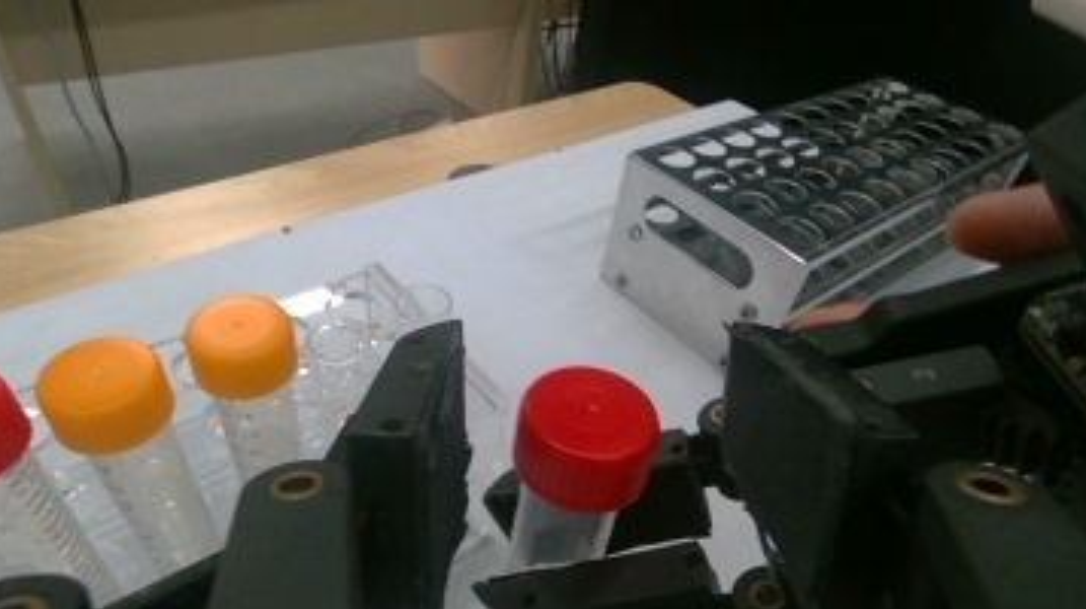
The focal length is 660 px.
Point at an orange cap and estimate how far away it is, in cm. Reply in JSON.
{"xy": [104, 400], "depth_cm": 11.6}
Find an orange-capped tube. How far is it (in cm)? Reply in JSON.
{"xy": [241, 339], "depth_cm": 12.9}
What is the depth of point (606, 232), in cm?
39.5
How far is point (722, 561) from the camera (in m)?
0.244
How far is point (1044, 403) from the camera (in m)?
0.108
